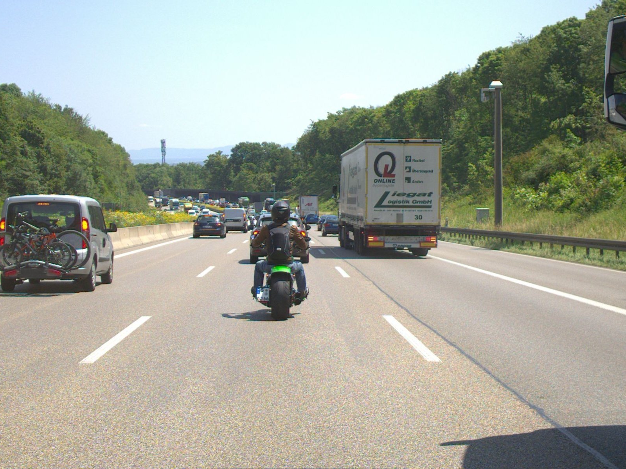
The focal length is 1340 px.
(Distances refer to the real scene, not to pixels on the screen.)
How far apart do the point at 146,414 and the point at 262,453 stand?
1.92 meters

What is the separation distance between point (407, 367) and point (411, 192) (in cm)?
3121

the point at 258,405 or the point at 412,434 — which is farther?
the point at 258,405

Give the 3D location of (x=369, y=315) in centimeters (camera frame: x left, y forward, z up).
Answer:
(-84, 1993, -119)

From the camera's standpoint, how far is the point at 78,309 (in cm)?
2085

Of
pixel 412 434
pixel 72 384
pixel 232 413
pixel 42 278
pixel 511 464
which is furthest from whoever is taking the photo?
pixel 42 278

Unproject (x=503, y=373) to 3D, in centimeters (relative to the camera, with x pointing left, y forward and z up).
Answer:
(-182, 1289, -132)

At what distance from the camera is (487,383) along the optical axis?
39.8 ft

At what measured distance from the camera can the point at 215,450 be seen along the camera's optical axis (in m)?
8.61

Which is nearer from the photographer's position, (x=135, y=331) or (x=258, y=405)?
(x=258, y=405)

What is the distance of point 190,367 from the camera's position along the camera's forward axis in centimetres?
1312

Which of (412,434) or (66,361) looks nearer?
(412,434)

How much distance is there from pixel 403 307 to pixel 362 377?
29.5 feet

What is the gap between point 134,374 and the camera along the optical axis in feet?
41.3

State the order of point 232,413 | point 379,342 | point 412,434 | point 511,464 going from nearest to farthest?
point 511,464 < point 412,434 < point 232,413 < point 379,342

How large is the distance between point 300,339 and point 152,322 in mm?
3124

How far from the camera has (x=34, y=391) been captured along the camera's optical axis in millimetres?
11387

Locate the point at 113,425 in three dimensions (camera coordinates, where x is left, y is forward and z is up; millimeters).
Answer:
(1445, 9687, -1372)

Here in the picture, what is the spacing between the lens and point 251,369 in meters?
13.0

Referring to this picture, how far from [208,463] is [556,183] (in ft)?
237

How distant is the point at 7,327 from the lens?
17676mm

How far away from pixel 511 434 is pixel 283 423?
165 centimetres

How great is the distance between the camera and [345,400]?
10.9m
